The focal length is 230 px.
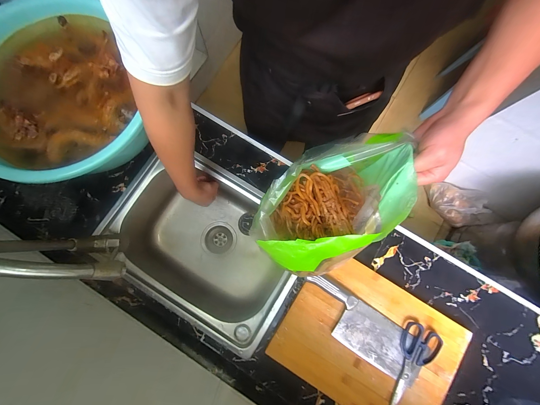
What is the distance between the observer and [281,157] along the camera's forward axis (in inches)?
22.80

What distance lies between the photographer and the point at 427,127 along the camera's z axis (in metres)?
0.335

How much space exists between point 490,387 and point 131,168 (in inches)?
35.74

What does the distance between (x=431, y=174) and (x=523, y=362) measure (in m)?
0.486

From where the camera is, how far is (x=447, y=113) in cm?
31.6

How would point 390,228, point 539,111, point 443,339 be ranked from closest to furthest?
point 390,228 → point 443,339 → point 539,111

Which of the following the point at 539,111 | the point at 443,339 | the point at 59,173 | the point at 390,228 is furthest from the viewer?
the point at 539,111

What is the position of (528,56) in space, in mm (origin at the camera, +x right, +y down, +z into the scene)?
(303, -171, 268)

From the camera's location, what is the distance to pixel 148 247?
0.647 m

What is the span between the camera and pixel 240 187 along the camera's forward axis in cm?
56.4

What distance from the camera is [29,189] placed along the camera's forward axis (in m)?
0.493

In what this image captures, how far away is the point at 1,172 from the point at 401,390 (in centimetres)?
84.1

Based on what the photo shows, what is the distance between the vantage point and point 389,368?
0.461m

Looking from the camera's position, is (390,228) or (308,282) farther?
(308,282)

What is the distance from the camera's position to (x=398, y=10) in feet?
0.745

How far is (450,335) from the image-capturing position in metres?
0.476

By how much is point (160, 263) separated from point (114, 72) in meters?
0.477

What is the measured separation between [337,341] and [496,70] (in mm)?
513

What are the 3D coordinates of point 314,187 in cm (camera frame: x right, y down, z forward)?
(7.0, -2.4, 36.5)

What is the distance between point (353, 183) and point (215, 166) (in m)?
0.325

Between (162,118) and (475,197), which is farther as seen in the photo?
(475,197)

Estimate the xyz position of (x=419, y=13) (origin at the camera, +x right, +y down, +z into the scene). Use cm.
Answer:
(15.1, -19.1, 23.2)

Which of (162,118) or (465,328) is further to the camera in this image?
(465,328)
